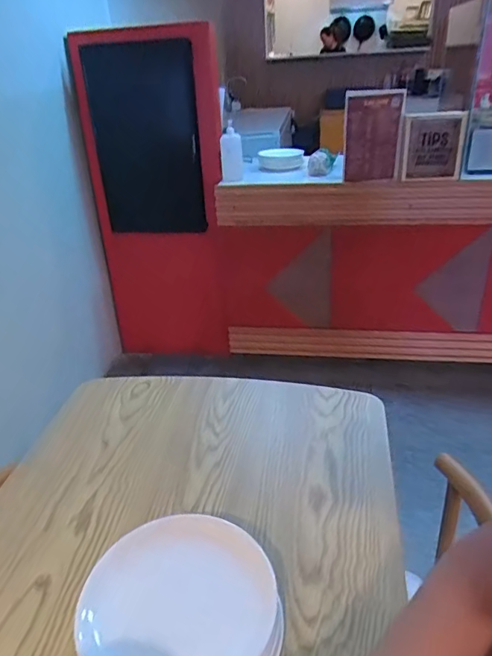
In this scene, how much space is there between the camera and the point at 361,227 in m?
1.768

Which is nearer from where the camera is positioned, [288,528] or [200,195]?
[288,528]

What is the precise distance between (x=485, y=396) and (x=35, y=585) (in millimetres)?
1743

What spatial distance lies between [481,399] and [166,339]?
134.2 centimetres

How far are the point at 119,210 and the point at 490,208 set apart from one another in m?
1.378

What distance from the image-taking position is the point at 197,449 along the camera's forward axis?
777 mm

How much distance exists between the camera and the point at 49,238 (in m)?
2.144

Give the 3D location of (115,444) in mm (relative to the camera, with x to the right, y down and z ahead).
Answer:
(-218, 194, 797)

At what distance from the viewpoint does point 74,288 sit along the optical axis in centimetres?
226.5

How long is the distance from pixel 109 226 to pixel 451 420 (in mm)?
1541

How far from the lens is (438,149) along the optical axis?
159.3 centimetres

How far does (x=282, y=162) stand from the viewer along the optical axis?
1940mm

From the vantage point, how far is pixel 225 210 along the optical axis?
1849mm

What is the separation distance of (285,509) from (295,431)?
0.515ft

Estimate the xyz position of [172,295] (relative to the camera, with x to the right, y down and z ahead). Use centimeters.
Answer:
(-32.2, -14.2, 209.8)

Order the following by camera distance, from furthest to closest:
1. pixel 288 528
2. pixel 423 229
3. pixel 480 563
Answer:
pixel 423 229, pixel 288 528, pixel 480 563

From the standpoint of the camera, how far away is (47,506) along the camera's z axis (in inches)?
27.79

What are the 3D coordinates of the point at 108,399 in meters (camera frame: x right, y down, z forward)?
(-0.258, 0.134, 0.899)

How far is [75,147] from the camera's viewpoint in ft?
5.965

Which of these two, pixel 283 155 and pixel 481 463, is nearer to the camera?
pixel 481 463

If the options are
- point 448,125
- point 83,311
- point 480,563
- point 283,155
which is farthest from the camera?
point 83,311

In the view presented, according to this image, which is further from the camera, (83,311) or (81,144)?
(83,311)

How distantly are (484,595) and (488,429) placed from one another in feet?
5.206
